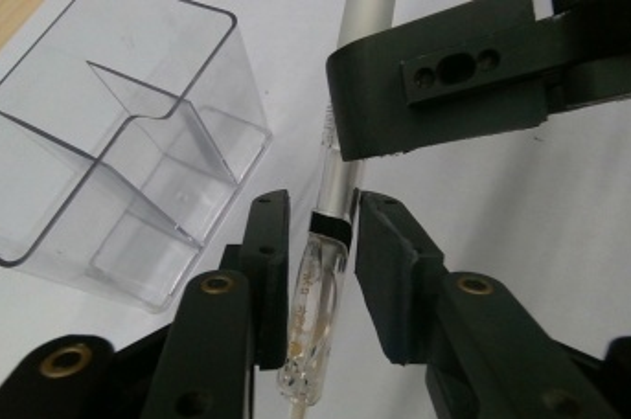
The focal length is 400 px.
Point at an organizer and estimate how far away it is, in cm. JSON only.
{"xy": [83, 179], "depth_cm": 12.8}
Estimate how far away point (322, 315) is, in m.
0.10
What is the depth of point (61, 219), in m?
0.13
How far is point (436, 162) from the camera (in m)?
0.23
